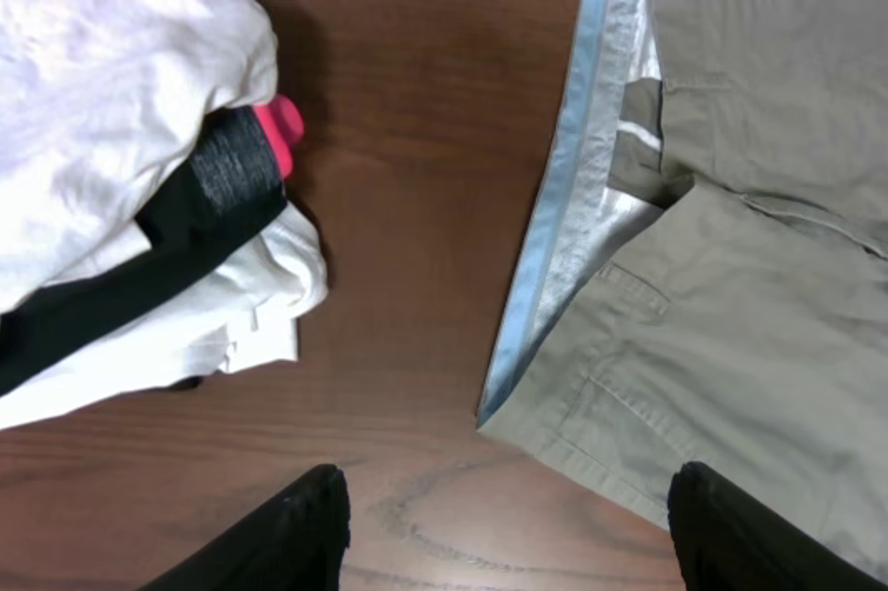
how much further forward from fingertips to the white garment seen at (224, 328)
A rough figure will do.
0.19 m
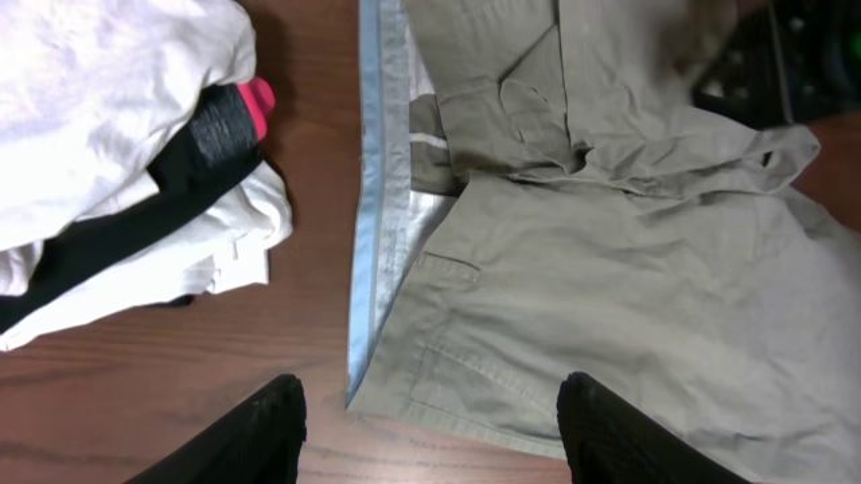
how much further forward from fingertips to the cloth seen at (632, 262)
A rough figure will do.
0.26 m
